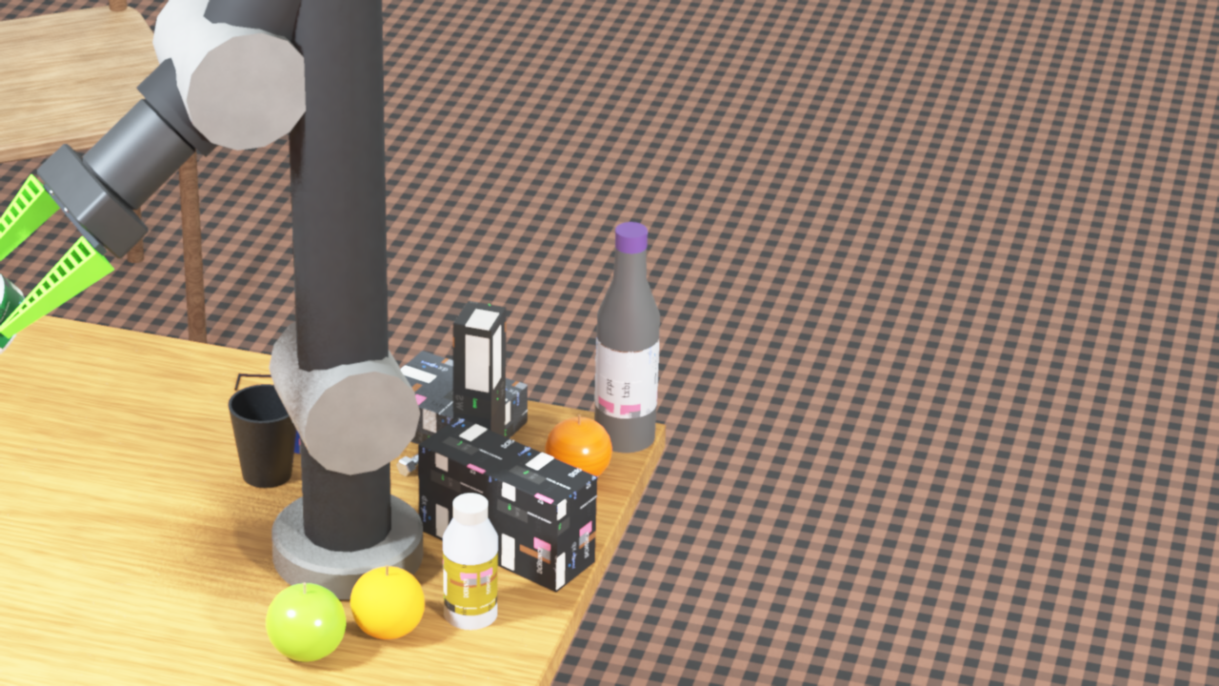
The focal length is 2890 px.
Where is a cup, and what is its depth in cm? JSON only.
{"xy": [263, 435], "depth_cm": 269.6}
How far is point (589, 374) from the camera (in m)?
4.563
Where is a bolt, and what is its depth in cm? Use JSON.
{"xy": [408, 465], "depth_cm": 275.2}
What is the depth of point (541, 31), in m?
5.621
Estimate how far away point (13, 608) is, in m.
2.569
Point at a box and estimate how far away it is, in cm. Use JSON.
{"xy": [480, 366], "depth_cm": 265.9}
